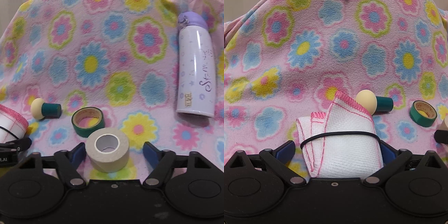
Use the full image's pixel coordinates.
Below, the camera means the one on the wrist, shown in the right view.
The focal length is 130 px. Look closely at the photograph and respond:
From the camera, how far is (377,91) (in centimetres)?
20.9

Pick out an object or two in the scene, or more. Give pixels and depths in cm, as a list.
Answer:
- rolled white cloth [344,138]: 10.0 cm

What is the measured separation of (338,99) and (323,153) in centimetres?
4.6

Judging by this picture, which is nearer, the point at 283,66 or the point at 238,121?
the point at 238,121

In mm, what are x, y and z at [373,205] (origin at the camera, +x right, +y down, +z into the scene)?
(16, 40, 43)

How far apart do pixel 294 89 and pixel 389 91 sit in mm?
161

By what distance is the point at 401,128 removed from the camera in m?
0.164

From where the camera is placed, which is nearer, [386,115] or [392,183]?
[392,183]

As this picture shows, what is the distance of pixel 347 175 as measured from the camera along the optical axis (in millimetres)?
84

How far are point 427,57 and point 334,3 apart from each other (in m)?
0.204

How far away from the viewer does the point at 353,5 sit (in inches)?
6.54

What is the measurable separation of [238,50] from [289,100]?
174 mm

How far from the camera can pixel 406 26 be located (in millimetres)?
172

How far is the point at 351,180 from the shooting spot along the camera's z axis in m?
0.061

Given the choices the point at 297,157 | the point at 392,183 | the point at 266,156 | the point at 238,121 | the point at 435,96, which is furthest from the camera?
the point at 435,96

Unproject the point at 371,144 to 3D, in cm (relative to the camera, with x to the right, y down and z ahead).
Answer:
(2.9, 2.7, 10.1)

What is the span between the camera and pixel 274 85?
188mm

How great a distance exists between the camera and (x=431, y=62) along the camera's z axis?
0.191m
